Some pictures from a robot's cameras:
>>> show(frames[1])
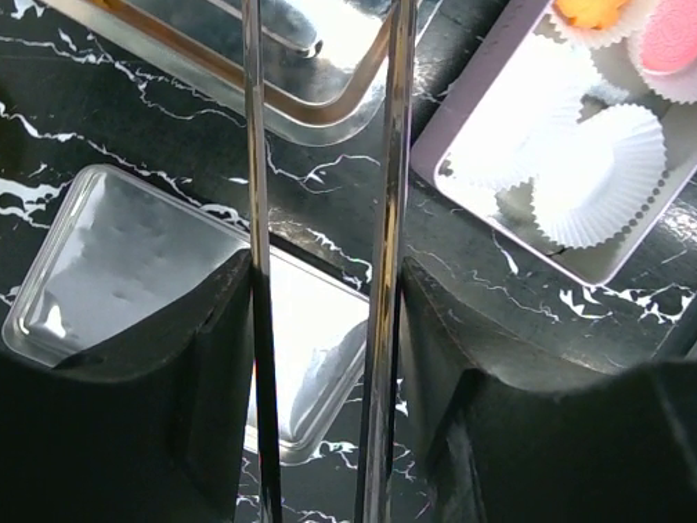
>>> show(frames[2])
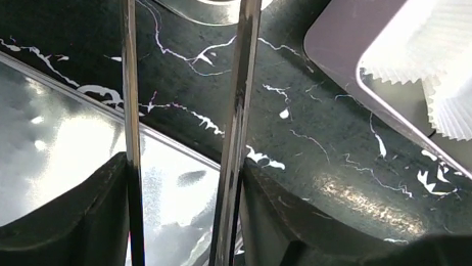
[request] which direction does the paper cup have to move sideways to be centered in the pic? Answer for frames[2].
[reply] left
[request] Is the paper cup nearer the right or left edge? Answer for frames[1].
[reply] right
